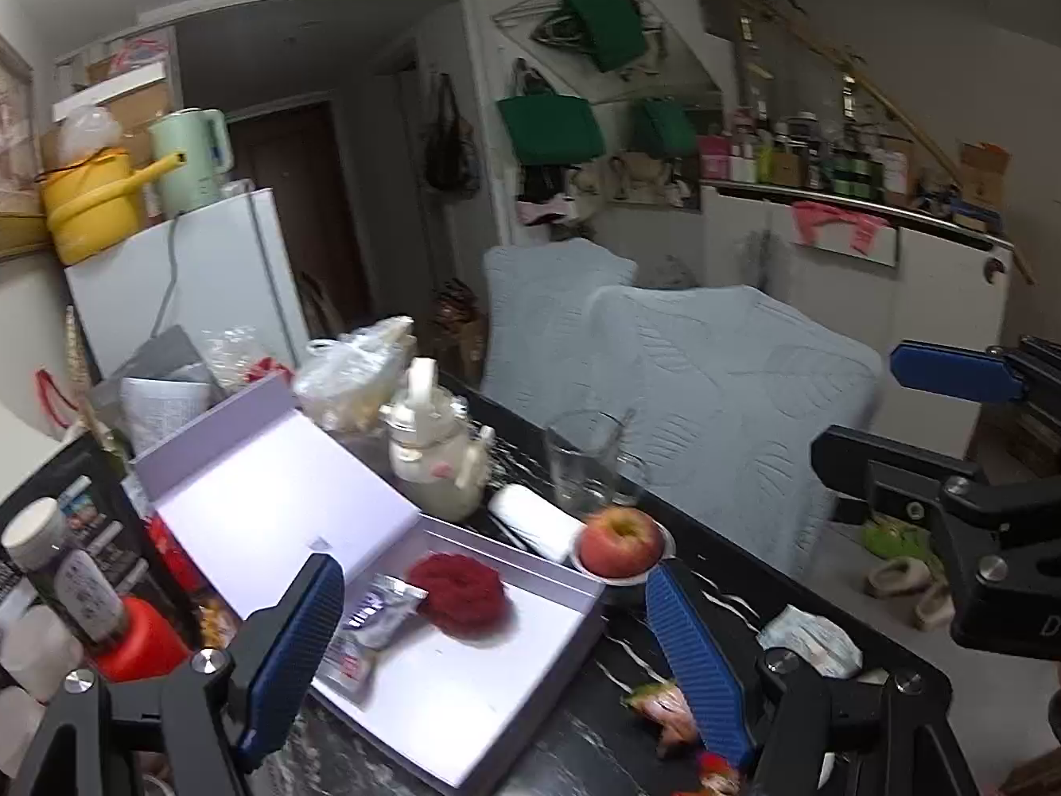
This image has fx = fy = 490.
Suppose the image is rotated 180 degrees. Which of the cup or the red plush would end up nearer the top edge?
the red plush
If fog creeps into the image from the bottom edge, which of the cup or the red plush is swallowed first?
the red plush
